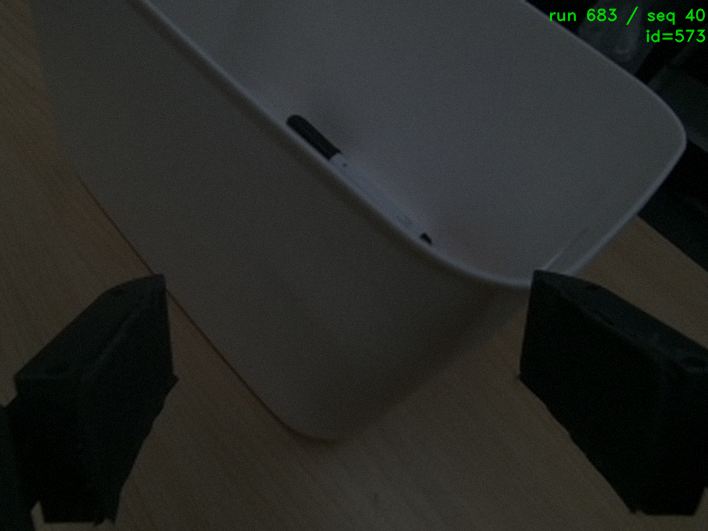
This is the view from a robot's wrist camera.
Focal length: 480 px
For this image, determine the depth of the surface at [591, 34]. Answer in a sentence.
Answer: The depth is 1.413 meters.
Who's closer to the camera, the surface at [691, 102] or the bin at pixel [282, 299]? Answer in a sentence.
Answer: The bin at pixel [282, 299] is closer to the camera.
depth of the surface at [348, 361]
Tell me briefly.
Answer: 0.162 meters.
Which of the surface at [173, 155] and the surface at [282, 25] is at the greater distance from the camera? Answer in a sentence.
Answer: It would be the surface at [282, 25].
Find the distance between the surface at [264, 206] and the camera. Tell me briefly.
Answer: Approximately 0.144 meters.
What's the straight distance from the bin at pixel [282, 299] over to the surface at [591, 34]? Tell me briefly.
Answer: approx 1.571 meters
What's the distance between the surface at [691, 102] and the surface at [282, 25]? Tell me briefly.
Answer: Estimated: 1.911 meters.
